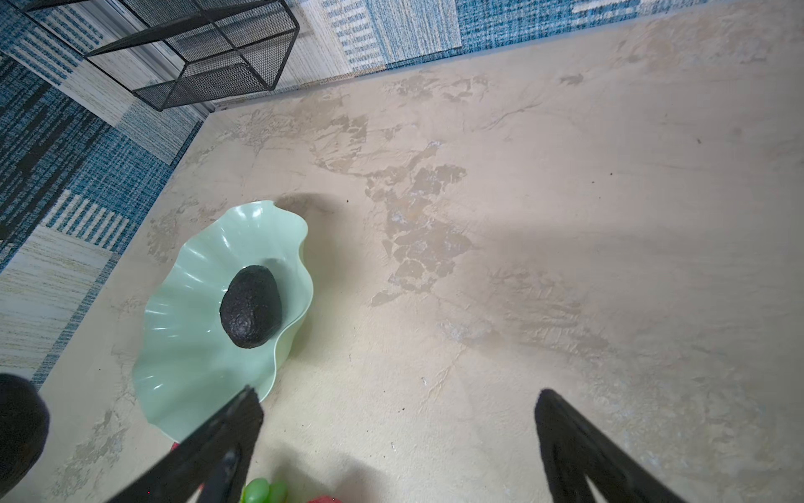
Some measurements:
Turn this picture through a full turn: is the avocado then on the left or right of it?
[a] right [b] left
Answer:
b
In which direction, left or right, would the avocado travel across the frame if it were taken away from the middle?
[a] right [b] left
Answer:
b
